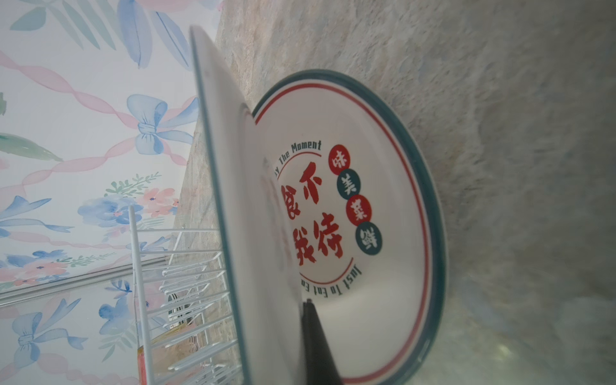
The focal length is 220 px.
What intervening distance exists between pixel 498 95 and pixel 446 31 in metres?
0.036

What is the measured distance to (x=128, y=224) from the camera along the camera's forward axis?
25.53 inches

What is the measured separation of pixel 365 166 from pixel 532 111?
0.214 ft

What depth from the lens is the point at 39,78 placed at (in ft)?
0.993

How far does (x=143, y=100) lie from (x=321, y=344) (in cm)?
45.6

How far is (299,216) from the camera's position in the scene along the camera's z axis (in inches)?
6.90

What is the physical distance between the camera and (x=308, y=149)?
0.160 meters

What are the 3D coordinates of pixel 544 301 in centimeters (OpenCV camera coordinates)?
(9.2, 3.7, 7.9)

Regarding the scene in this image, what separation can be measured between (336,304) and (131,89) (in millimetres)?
432

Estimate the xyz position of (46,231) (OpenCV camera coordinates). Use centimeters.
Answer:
(-62.0, 9.2, 54.3)

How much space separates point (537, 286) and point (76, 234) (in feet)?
2.824

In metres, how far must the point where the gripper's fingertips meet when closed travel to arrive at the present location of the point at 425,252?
0.068

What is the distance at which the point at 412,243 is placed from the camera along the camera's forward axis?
106 mm

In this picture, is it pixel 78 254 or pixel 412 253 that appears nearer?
pixel 412 253

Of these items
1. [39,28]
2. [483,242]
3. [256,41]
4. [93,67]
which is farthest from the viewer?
[93,67]

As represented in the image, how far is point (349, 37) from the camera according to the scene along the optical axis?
13.5cm

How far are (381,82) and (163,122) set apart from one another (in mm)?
437

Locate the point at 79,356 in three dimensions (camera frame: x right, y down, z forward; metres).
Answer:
(-0.681, 0.495, 0.690)

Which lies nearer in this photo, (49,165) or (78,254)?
(49,165)

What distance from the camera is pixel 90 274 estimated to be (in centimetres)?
79.5

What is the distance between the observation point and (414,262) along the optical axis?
0.105 metres

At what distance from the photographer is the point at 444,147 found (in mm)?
99

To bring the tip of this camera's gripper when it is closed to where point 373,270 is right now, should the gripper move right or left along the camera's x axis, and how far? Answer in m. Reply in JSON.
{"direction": "right", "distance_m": 0.049}

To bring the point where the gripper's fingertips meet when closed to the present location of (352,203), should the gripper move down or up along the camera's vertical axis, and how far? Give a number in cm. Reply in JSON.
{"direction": "up", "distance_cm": 4.4}

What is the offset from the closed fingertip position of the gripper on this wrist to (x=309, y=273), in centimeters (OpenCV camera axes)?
(1.5, 1.0, 7.6)

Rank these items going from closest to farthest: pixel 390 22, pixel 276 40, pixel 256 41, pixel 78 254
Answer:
pixel 390 22
pixel 276 40
pixel 256 41
pixel 78 254

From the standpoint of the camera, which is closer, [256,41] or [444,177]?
[444,177]
